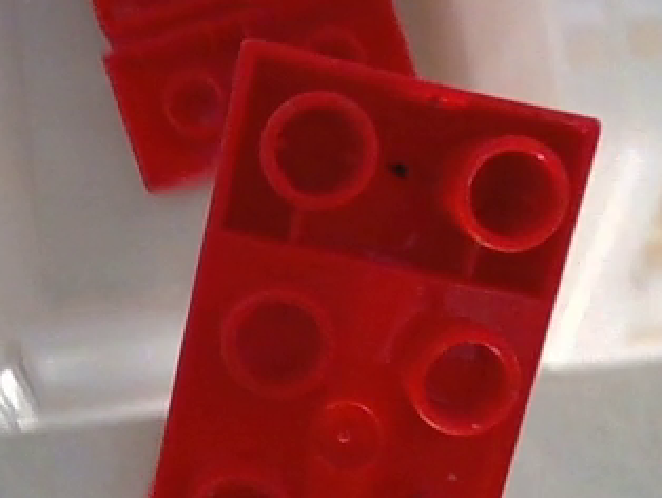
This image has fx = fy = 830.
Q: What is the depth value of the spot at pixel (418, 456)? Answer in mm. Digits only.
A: 72
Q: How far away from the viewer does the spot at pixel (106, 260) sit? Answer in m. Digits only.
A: 0.198
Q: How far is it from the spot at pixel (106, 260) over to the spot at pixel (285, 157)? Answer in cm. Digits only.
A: 13.9
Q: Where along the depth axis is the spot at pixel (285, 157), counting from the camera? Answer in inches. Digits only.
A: 2.7
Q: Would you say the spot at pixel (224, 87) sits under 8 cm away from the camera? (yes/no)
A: no
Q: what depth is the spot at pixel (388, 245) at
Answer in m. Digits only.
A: 0.072
